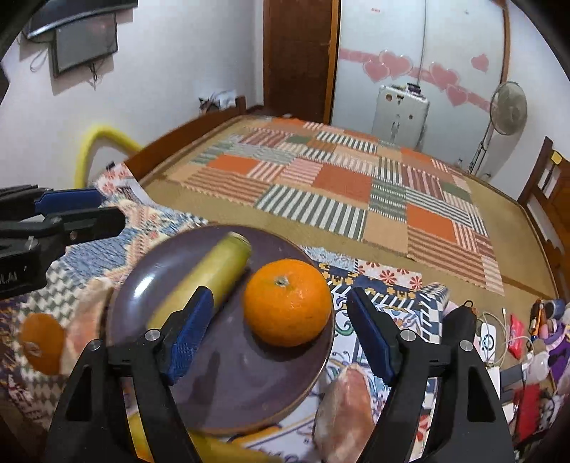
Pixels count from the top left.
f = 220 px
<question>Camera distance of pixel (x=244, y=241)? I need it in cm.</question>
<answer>It's 18.8 cm away.</answer>
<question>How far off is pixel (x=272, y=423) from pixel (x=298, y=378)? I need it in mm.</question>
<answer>Around 45 mm.</answer>
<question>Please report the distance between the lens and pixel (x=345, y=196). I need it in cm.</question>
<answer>Roughly 62.0 cm from the viewpoint.</answer>
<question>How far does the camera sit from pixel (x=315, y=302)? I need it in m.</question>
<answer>0.132 m from the camera.</answer>
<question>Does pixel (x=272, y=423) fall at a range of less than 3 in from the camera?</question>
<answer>No</answer>
